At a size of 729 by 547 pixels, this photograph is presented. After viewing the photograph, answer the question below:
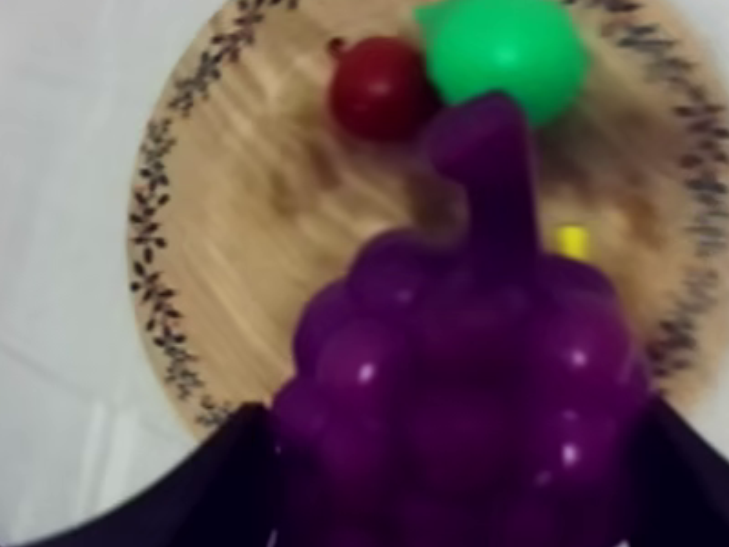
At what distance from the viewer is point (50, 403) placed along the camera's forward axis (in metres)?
0.40

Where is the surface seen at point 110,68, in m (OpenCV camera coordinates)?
(-0.152, -0.117, 0.384)

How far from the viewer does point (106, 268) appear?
0.38 metres

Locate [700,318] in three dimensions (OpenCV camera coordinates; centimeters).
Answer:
(14.2, 2.0, 27.8)

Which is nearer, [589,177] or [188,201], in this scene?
[589,177]

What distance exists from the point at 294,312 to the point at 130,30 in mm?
194

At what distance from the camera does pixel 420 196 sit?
1.065ft

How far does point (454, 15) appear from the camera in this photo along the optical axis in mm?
266

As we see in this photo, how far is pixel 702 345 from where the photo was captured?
0.28 meters

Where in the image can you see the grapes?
[463,400]

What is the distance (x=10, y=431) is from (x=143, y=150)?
0.668 feet

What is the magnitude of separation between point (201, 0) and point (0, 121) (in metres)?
0.16

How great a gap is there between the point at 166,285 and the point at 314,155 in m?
0.10

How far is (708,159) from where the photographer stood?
275mm

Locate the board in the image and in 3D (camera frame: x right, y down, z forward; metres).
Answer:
(254,221), at (-0.055, -0.025, 0.349)

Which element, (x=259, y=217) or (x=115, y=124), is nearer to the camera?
(x=259, y=217)

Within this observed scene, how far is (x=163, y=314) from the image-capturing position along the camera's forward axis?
359 mm

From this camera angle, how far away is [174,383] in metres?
0.36

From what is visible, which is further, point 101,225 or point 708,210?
point 101,225
